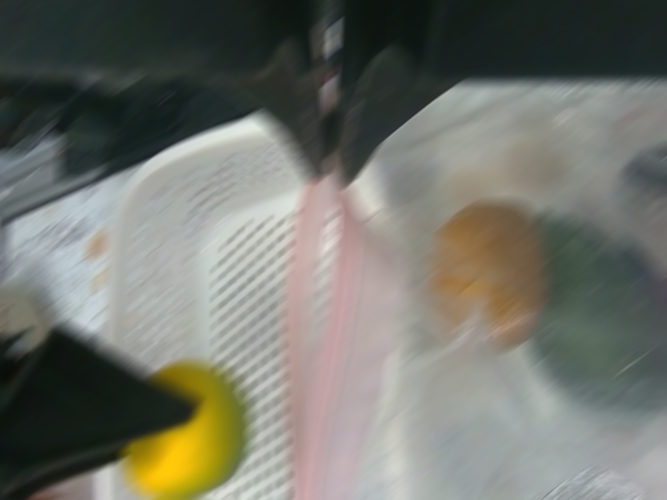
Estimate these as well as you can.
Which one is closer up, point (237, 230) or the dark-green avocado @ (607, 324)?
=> I'd say the dark-green avocado @ (607, 324).
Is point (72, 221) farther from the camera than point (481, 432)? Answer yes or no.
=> Yes.
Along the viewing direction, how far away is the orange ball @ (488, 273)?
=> 29.3 cm, roughly.
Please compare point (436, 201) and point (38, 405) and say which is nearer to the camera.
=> Point (38, 405) sits closer.
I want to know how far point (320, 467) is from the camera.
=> Its depth is about 13.5 cm.
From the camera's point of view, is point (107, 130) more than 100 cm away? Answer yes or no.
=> No.
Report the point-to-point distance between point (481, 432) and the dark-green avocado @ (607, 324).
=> They're about 9.8 cm apart.
